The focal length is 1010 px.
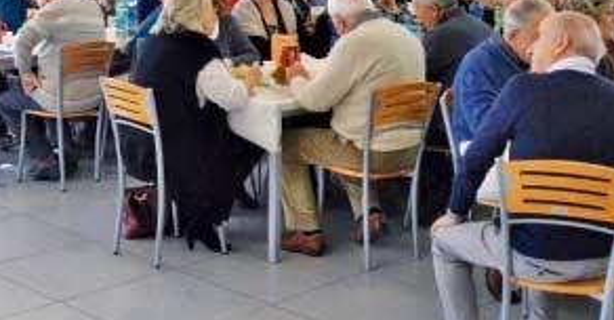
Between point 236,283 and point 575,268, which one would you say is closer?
point 575,268

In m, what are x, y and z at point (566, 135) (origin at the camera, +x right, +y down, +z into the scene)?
(0.68, -0.06, 2.68)

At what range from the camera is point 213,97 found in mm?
3949

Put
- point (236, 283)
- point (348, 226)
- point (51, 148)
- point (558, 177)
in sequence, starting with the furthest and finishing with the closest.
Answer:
point (51, 148) > point (348, 226) > point (236, 283) > point (558, 177)

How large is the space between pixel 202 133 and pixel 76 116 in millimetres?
1313

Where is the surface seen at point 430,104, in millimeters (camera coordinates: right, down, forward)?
(487, -221, 4025)

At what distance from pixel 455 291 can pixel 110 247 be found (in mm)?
1724

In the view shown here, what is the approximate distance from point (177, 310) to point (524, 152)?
1427 mm

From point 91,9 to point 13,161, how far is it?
3.74 ft

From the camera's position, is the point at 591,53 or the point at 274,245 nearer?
the point at 591,53

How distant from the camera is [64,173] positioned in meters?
5.06

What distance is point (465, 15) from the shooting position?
4.50 meters

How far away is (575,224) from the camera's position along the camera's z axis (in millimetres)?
2705

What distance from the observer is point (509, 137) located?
2.80 m

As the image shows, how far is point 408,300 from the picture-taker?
12.2ft

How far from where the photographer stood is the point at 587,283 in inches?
110

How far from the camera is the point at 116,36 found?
585 cm

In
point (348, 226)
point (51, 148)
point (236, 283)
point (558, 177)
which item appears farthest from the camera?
point (51, 148)

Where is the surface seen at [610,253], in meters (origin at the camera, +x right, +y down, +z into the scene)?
(0.82, 0.25, 2.76)

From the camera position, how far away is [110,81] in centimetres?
401

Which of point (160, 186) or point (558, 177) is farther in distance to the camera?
point (160, 186)

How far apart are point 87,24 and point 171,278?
1.77m

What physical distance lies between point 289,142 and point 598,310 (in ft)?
4.58
